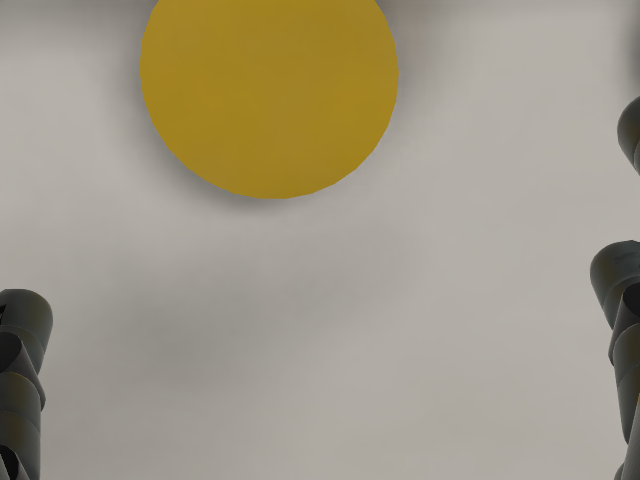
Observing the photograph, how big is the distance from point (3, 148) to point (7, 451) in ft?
0.75

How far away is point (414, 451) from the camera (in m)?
0.41

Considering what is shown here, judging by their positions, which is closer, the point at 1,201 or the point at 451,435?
the point at 1,201

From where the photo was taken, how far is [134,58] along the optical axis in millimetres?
266

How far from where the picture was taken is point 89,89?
0.27m

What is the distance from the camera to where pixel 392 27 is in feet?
0.86

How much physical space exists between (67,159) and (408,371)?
23.3 cm

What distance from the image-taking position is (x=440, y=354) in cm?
36.7

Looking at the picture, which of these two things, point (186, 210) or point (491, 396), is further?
point (491, 396)

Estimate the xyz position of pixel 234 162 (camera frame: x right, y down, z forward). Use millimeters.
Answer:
(-35, -32, 244)

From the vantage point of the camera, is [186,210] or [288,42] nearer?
[288,42]

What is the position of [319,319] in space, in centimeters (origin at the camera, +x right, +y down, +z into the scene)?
(0.0, 4.7, 34.9)

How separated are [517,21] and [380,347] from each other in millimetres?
197

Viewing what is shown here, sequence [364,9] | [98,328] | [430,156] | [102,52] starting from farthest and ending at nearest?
1. [98,328]
2. [430,156]
3. [102,52]
4. [364,9]

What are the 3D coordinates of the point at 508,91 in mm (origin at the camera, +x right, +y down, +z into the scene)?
(90, -71, 280)

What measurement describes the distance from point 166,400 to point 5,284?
0.396ft

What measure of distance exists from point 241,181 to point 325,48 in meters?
0.07

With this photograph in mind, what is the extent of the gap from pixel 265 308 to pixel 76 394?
0.14 metres

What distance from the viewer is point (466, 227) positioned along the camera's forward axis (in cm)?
31.9

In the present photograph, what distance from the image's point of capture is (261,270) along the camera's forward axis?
1.079 ft

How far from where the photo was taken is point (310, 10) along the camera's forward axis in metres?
0.21

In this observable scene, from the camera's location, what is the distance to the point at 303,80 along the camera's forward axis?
22.6 centimetres

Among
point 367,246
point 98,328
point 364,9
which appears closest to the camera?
point 364,9
